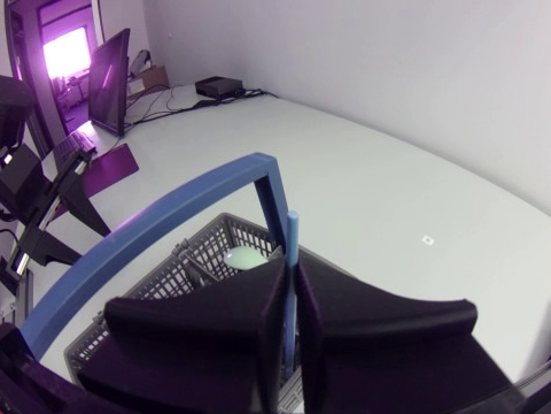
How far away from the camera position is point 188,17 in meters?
1.15

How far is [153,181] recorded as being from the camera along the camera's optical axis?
546 mm

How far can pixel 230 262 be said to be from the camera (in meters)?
0.21

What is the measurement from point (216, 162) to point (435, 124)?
1.680 ft

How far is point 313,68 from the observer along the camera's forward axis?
0.70 m

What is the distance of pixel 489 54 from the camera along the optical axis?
0.30 meters

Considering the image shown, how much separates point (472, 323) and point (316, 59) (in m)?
0.79

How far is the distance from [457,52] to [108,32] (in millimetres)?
2943

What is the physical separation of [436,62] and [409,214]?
1.106 ft

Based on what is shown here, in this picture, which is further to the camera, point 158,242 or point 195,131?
point 195,131

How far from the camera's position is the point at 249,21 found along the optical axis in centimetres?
80.1

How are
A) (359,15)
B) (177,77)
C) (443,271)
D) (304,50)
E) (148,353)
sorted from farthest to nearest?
(177,77) → (304,50) → (359,15) → (443,271) → (148,353)

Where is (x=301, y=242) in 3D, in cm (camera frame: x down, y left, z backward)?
(5.1, -3.7, -37.6)

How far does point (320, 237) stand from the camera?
1.240 feet

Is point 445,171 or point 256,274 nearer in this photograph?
point 256,274

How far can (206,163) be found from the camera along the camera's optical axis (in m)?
0.58

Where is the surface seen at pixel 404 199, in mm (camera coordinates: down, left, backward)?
(-11, -225, -417)

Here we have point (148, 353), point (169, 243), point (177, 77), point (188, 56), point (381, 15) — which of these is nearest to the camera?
point (148, 353)

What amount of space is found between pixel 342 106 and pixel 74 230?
763mm

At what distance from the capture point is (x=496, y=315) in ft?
0.74

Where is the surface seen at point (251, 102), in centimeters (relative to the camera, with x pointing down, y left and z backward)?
(-36.8, 8.8, -87.6)

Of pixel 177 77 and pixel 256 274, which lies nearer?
pixel 256 274

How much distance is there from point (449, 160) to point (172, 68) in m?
1.96
